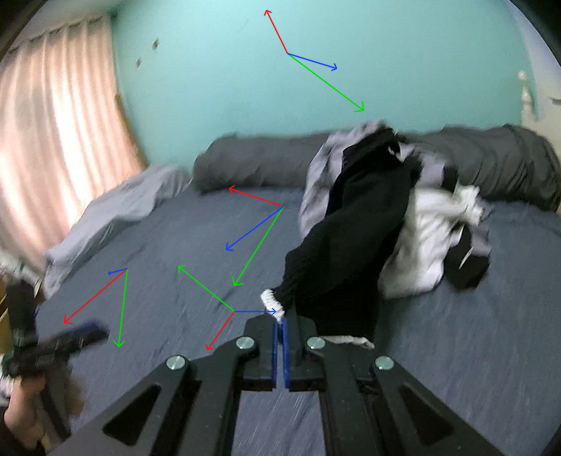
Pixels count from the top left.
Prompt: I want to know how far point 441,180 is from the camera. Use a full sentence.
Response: Point 441,180 is at a depth of 398 mm.

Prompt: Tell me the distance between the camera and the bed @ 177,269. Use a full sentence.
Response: Looking through the camera, the bed @ 177,269 is about 566 mm away.

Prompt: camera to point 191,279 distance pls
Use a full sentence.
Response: Point 191,279 sits 521 mm from the camera.

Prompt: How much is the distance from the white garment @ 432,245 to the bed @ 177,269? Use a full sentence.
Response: The straight-line distance between the white garment @ 432,245 and the bed @ 177,269 is 628 mm.

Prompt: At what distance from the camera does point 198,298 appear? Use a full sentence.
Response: The camera is separated from point 198,298 by 465 mm.

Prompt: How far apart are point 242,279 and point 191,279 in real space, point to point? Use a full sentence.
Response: The vector from point 242,279 to point 191,279 has a length of 140 mm.

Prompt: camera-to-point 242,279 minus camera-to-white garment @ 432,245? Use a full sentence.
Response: With the white garment @ 432,245 set to zero depth, point 242,279 sits at 135 mm.

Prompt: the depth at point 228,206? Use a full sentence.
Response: From the viewpoint of this photo, point 228,206 is 839 mm away.

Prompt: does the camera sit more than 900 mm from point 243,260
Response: No.

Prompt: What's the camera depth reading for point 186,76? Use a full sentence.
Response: The z-distance from the camera to point 186,76 is 1012 mm.

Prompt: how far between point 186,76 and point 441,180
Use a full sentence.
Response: The distance of point 186,76 from point 441,180 is about 1370 mm.

